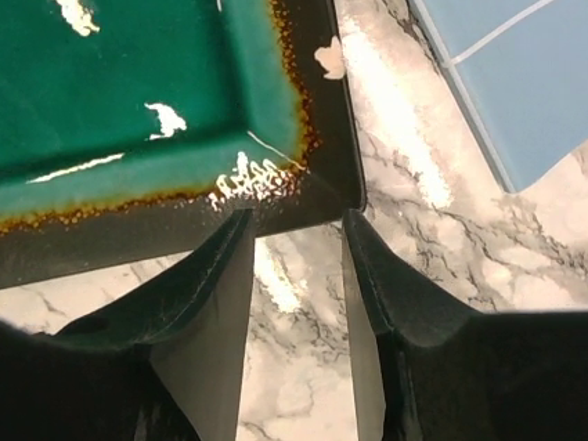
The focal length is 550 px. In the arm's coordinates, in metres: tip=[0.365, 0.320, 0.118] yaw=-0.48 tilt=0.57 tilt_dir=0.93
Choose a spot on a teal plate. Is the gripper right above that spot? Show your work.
Teal plate: at (108, 65)
Going straight down, the gripper lands at: (283, 132)
Offset right in the picture ≈ -0.069 m
Offset up in the picture ≈ 0.032 m
Picture right, in the arm's axes = (cos(yaw), sin(yaw)) = (cos(-0.48), sin(-0.48)) = (0.887, -0.462)
Picture up, in the arm's axes = (-sin(yaw), cos(yaw)) = (0.462, 0.887)
Move = offset right · picture right + offset up · picture up = -0.069 · (0.887, -0.462) + 0.032 · (0.462, 0.887) = (-0.046, 0.060) m
Goal = tip + move = (0.365, 0.320) + (-0.046, 0.060) = (0.319, 0.380) m
Distance to move = √((-0.046)² + 0.060²) = 0.076 m
Lined up (within 0.02 m)? 0.076 ≥ 0.02, so no
